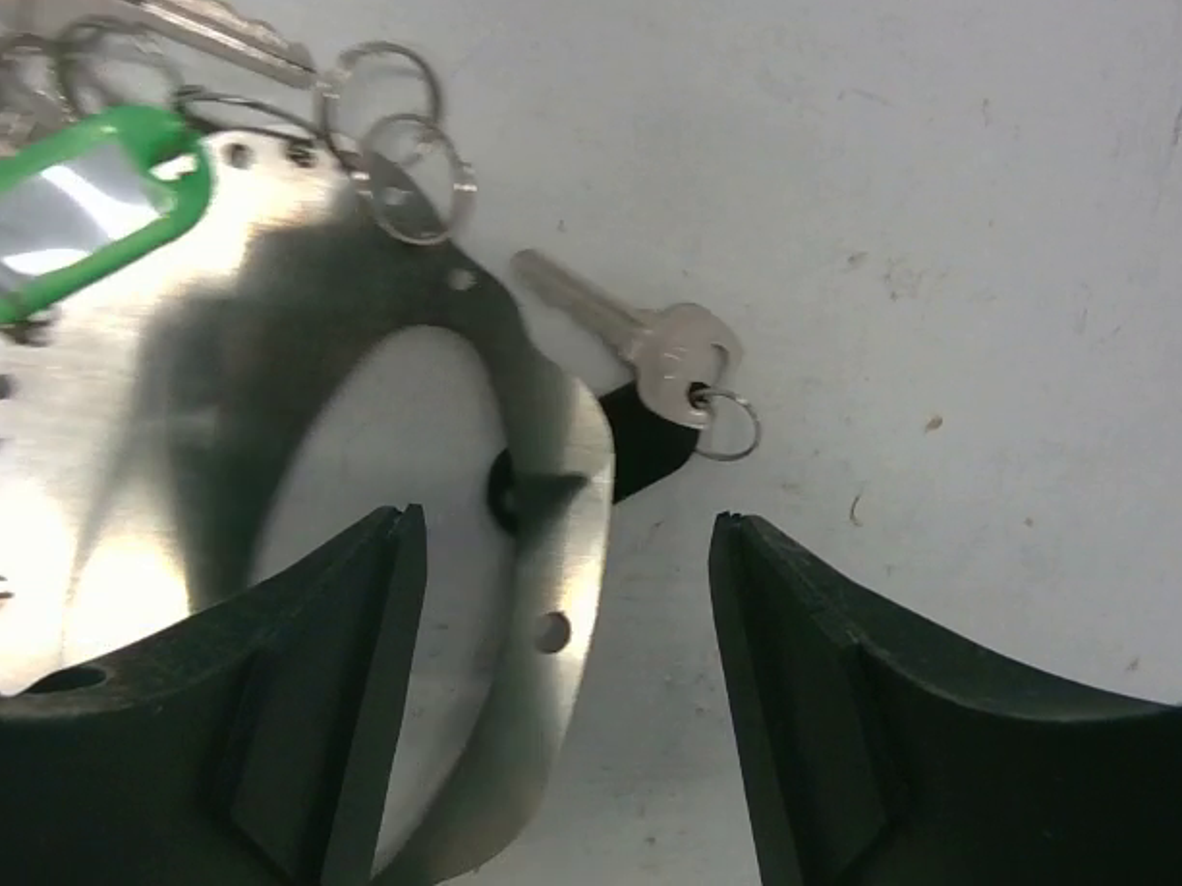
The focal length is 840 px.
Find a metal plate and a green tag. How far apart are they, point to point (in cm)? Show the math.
Metal plate: at (107, 508), depth ≈ 14.8 cm
Green tag: at (26, 230), depth ≈ 13.5 cm
Gap in the image plane ≈ 4.7 cm
Depth gap = 14.8 - 13.5 = 1.3 cm
Straight-line distance = sqrt(gap in the image plane^2 + depth gap^2) = sqrt(4.7^2 + 1.3^2) = 4.9 cm
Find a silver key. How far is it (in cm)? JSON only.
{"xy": [680, 350], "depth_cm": 17.8}
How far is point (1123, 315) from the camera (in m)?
0.21
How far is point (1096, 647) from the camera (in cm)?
23.2
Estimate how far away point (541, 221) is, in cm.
16.4
